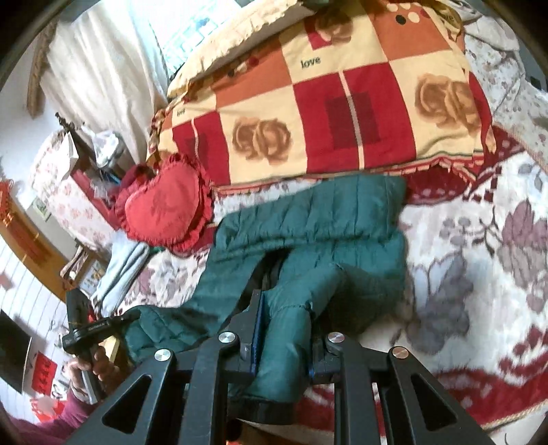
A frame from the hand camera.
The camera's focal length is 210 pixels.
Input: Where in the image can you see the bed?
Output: <457, 251>
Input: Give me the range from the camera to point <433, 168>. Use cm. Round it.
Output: Approximately 36 centimetres.
